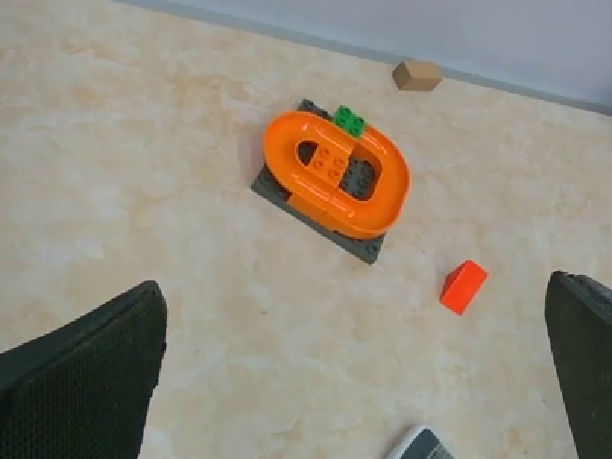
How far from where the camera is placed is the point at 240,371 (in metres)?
0.49

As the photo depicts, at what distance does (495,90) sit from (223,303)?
19.93 inches

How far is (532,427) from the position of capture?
583 mm

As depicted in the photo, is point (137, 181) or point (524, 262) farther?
point (524, 262)

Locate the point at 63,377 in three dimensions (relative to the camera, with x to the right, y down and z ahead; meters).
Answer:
(-0.035, 0.021, 0.098)

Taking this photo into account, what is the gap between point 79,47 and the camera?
22.23 inches

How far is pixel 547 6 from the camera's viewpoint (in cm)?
75.1

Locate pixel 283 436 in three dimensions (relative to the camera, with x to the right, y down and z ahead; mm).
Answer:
(-15, 148, 477)

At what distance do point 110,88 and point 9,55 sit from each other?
7.7 centimetres

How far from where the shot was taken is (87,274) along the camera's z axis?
18.61 inches

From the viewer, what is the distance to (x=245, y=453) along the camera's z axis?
1.507 ft

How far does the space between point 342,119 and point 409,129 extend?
11.6cm

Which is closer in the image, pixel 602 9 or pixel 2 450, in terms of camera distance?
pixel 2 450

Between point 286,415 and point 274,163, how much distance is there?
20.7cm

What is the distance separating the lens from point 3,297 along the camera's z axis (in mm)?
441

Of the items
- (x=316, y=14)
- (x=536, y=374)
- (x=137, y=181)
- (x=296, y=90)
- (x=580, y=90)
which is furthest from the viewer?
(x=580, y=90)

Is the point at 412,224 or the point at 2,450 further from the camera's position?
the point at 412,224

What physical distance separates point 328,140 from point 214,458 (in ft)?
0.95

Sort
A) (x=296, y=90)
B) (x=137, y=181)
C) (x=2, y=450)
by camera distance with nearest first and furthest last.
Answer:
(x=2, y=450)
(x=137, y=181)
(x=296, y=90)

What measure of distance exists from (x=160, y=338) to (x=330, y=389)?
1.260 ft

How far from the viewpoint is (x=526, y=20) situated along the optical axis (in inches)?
30.14

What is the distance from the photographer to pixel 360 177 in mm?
619

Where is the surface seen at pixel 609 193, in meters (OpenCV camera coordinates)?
(0.403, -0.047, 0.834)
